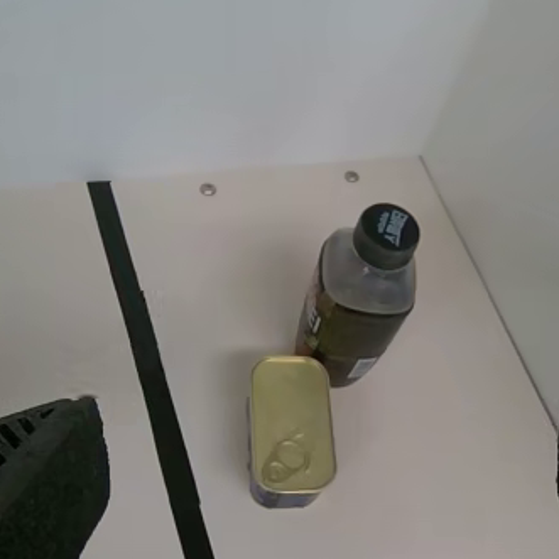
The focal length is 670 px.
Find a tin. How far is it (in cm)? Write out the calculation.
Pixel: (291, 428)
Edges: (250, 432), (331, 430)
Apparent span = √((331 − 250)² + (432 − 430)²) = 81 px
Actual span ≈ 5.5 cm
Depth = focal length × actual span / apparent span = 670 × 5.5 / 81 = 45.5 cm
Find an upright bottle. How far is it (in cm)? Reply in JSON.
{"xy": [358, 296], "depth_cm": 42.4}
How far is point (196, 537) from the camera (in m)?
0.447
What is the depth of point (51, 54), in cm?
44.6
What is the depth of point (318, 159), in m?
0.638
